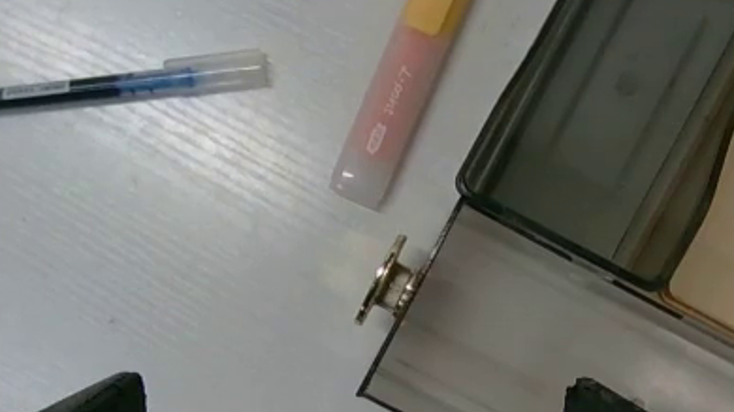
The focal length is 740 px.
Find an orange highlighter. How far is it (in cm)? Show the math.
Location: (435, 6)
Endpoints: (382, 56), (435, 79)
Size in the image = √((435 - 382)² + (79 - 56)²) = 58 px
Actual size ≈ 2.4 cm
Distance = focal length × actual size / size in the image = 740 × 2.4 / 58 = 30.6 cm
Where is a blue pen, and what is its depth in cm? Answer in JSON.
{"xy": [198, 76], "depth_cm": 31.9}
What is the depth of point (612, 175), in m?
0.313
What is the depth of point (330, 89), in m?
0.318
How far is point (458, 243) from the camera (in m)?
0.319
